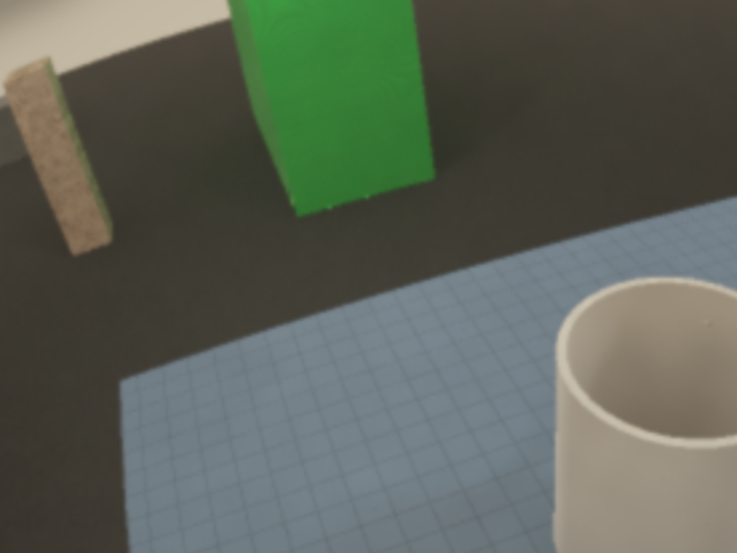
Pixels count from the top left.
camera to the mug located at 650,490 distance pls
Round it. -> ~20cm
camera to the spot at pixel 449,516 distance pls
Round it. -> ~30cm
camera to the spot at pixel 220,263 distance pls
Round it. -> ~184cm
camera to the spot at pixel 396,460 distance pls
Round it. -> ~33cm
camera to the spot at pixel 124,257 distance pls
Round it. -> ~198cm
